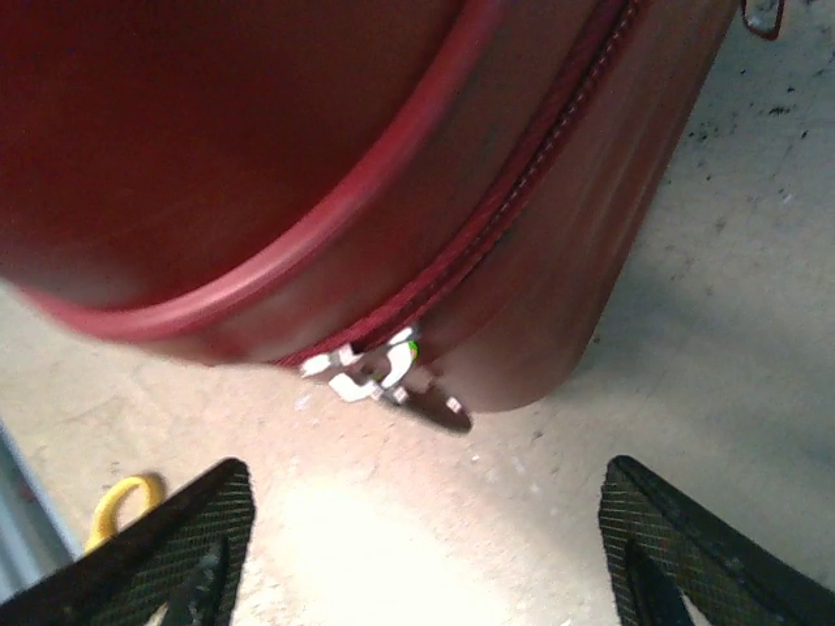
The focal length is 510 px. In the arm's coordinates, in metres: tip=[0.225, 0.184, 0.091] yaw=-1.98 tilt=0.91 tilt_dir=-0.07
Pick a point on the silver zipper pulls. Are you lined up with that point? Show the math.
Silver zipper pulls: at (372, 372)
Where the gripper would land if lowered straight down: (532, 490)
Gap right in the picture ≈ 0.009 m, ignoring height (the point only appears left of the landing spot because of the viewpoint)
Gap up in the picture ≈ 0.013 m
Picture right, in the arm's axes = (cos(yaw), sin(yaw)) = (cos(-1.98), sin(-1.98)) = (-0.398, -0.917)
Picture up, in the arm's axes = (-sin(yaw), cos(yaw)) = (0.917, -0.398)
Move = gap right * picture right + gap up * picture up = 0.009 * (-0.398, -0.917) + 0.013 * (0.917, -0.398) = (0.008, -0.013) m
Target = tip + move = (0.225, 0.184) + (0.008, -0.013) = (0.233, 0.171) m
Length of the move = sqrt(0.008^2 + (-0.013)^2) = 0.015 m
Lined up (within 0.02 m)? 0.015 < 0.02, so yes
